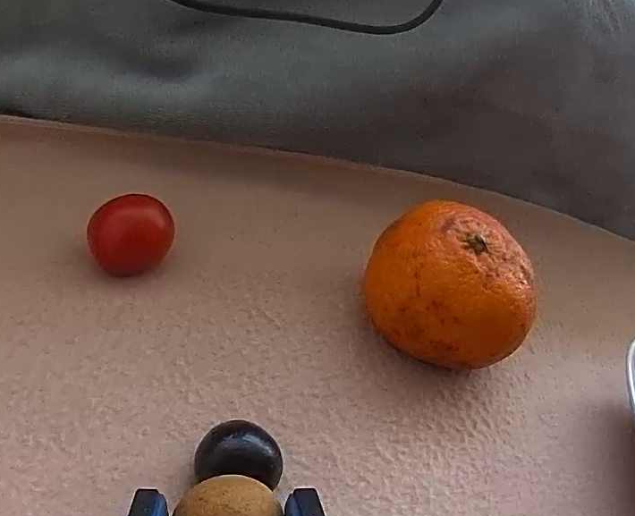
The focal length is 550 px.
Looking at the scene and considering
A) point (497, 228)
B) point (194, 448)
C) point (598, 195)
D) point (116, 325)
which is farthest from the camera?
point (598, 195)

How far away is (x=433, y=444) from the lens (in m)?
0.187

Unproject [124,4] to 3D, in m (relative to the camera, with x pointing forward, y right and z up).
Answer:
(0.232, -0.084, 0.124)

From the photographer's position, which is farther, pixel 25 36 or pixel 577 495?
pixel 25 36

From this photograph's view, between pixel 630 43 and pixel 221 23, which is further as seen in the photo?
pixel 630 43

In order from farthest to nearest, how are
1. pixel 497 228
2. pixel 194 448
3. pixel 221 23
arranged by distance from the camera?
pixel 221 23 → pixel 497 228 → pixel 194 448

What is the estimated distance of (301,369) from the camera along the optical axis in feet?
0.635

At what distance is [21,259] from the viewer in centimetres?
18.8

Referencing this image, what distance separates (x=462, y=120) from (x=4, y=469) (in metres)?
0.277

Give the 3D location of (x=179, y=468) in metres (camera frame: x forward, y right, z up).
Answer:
(0.145, -0.039, -0.060)

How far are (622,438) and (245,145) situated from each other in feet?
0.787

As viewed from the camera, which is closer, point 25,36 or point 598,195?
point 25,36

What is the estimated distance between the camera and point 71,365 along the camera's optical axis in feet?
0.524

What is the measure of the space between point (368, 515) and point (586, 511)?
10.2 cm

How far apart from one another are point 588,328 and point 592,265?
7.6 cm

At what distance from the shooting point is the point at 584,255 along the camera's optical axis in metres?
0.361

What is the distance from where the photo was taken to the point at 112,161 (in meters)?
0.256

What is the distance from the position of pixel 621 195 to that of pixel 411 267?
0.277 metres

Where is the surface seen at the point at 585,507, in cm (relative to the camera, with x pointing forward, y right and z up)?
(18.8, 11.3, -9.3)

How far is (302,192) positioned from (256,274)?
75mm

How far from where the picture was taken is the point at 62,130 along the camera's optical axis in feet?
0.823

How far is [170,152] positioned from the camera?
0.272 m

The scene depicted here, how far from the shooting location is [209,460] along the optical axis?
13.9cm
